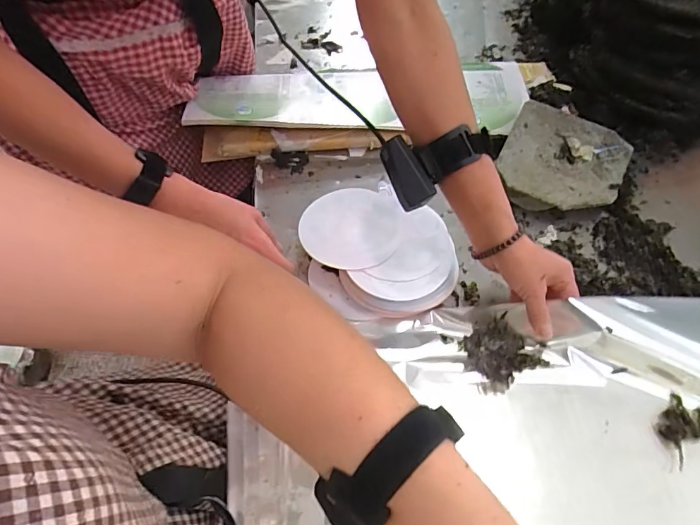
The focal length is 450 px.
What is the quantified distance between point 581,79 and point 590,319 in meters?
0.400

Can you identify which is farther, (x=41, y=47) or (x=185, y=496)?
(x=41, y=47)

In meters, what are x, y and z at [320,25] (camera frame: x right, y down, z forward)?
(-0.052, -0.423, 0.804)

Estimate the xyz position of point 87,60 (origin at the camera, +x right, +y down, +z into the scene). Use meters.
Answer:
(-0.263, -0.203, 0.451)

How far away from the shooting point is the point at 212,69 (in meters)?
0.666

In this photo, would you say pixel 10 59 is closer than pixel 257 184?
Yes

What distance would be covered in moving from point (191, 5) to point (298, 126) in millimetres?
191

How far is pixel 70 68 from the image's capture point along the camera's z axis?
1.500 ft

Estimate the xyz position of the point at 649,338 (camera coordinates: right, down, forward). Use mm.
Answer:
(299, 76, 449)

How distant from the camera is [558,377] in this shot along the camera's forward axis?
0.450m

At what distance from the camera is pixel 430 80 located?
1.435 ft

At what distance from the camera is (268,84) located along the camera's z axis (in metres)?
0.670

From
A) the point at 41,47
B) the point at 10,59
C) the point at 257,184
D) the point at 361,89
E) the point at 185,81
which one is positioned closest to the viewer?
the point at 10,59

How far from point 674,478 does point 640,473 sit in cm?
2.9

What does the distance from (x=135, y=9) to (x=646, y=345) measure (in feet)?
1.977

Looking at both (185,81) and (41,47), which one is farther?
(185,81)

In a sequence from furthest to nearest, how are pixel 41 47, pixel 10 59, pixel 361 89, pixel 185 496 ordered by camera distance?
pixel 361 89
pixel 41 47
pixel 185 496
pixel 10 59

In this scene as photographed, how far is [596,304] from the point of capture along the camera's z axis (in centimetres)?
44.9

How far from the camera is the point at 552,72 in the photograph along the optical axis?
70.9 cm

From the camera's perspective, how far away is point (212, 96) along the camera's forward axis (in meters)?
0.625

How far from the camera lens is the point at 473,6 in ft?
2.765

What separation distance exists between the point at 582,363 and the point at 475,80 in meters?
0.430

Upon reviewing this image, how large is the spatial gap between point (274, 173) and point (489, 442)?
424mm
